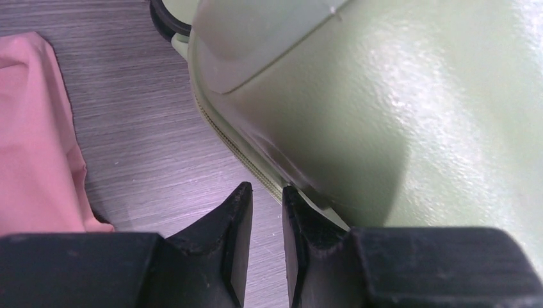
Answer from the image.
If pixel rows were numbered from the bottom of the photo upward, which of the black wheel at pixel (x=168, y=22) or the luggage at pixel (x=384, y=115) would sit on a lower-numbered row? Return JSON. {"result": "the luggage"}
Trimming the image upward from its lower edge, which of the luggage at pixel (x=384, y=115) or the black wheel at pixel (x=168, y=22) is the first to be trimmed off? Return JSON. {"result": "the luggage"}
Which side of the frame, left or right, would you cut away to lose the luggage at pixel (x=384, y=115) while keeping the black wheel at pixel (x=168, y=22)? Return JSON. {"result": "right"}
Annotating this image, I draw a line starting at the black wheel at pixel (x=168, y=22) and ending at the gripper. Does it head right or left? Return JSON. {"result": "right"}
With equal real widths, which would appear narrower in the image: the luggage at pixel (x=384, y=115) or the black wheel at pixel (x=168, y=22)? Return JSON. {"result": "the black wheel"}
